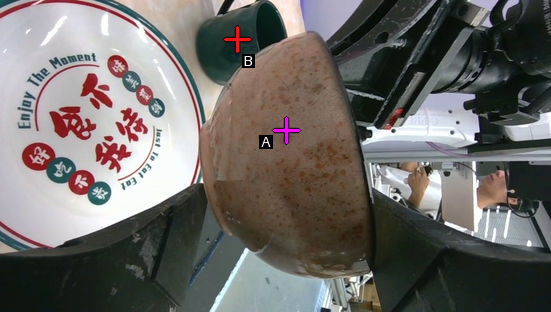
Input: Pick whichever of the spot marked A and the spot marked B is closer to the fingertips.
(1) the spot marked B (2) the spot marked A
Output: 2
